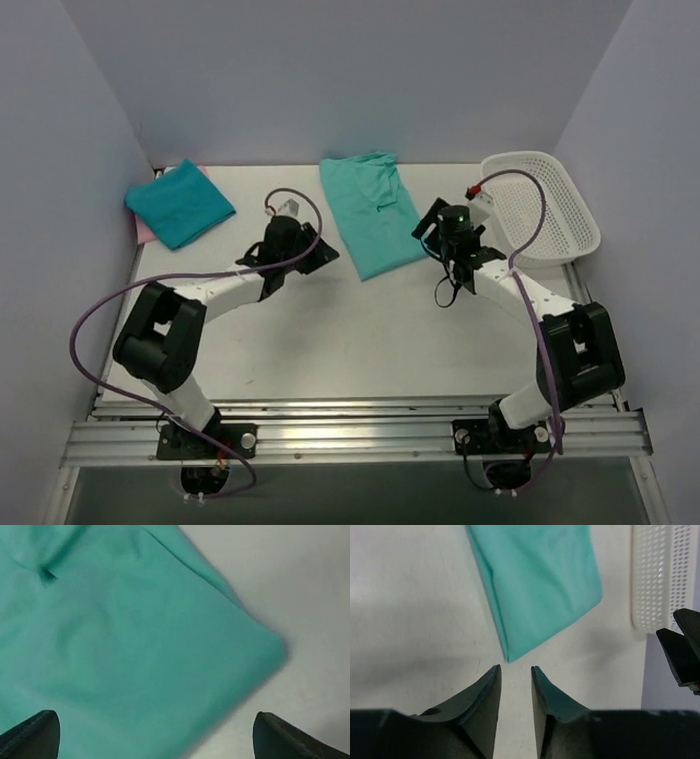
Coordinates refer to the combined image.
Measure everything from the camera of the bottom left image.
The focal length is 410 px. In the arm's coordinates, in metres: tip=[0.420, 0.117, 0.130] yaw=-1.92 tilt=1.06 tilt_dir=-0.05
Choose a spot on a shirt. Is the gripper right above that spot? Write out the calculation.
Shirt: pixel (85, 613)
Going straight down, the gripper lands at: (244, 712)
Error right in the image ≈ -0.116 m
Error up in the image ≈ 0.075 m
Image right, in the arm's axes = (cos(yaw), sin(yaw)) = (cos(-1.92), sin(-1.92)) = (-0.342, -0.940)
Image up, in the arm's axes = (-sin(yaw), cos(yaw)) = (0.940, -0.342)
Move = error right × image right + error up × image up = -0.116 × (-0.342, -0.940) + 0.075 × (0.940, -0.342) = (0.110, 0.083) m
New position = tip + move = (0.420, 0.117) + (0.110, 0.083) = (0.530, 0.200) m
Distance to move = √(0.110² + 0.083²) = 0.138 m
Lined up (within 0.02 m)? 0.138 ≥ 0.02, so no
